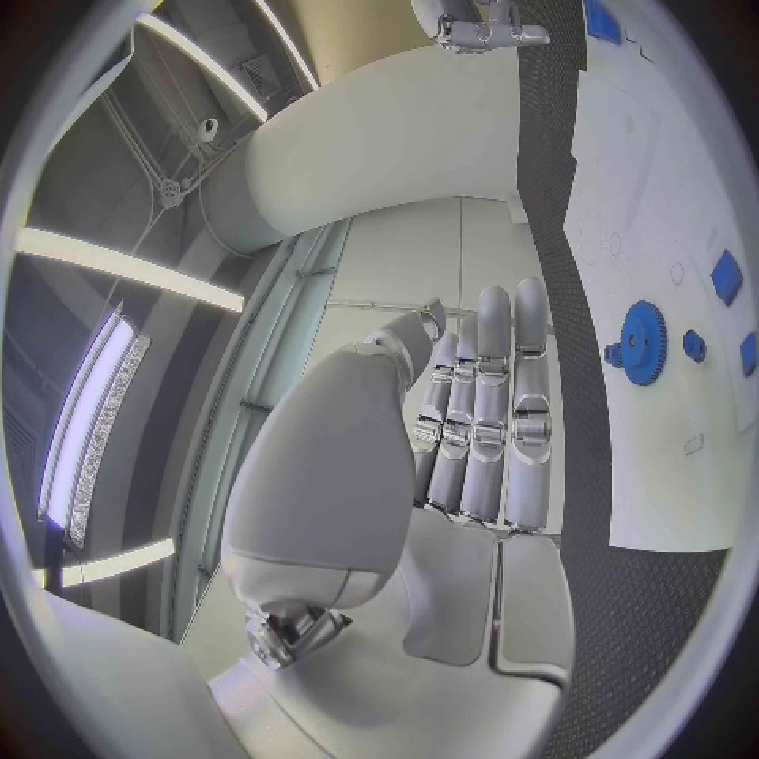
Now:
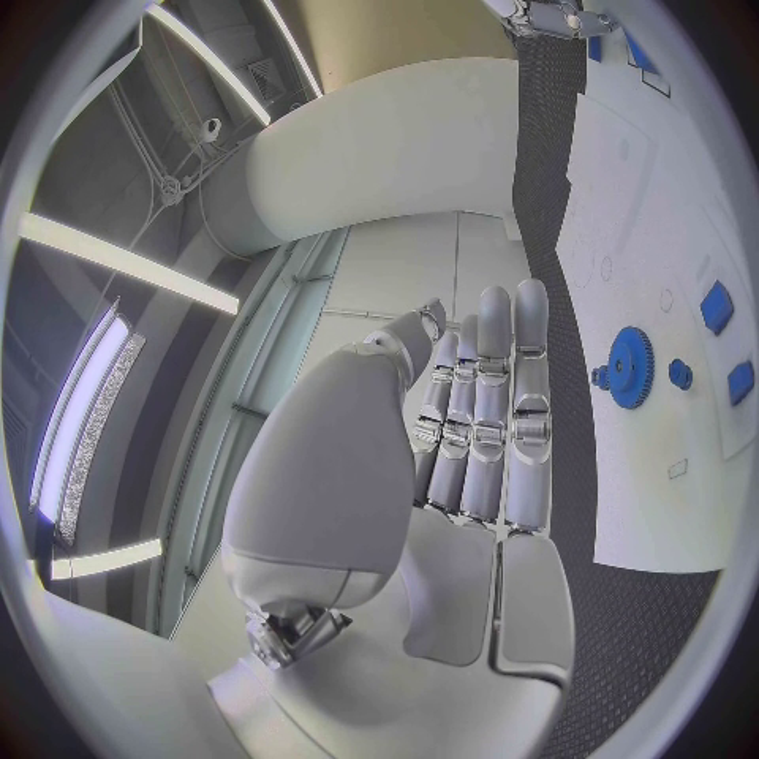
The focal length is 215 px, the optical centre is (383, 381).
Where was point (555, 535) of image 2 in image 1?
[569, 518]
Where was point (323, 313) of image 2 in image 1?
[328, 306]
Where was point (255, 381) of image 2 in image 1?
[262, 378]
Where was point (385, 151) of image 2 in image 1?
[384, 139]
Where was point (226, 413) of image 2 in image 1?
[235, 410]
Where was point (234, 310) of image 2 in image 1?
[239, 308]
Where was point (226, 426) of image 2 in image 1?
[236, 422]
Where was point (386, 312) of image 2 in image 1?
[391, 302]
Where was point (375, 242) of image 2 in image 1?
[378, 232]
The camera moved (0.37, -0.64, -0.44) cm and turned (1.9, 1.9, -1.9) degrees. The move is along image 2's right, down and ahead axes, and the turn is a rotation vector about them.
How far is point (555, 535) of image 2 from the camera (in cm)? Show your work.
Same point in image 1: (569, 518)
Lens distortion: too large to triangulate
Depth by eye: about 24.5 cm
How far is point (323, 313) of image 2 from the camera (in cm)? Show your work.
Same point in image 1: (328, 306)
Lens distortion: too large to triangulate
Depth by eye: about 126.3 cm
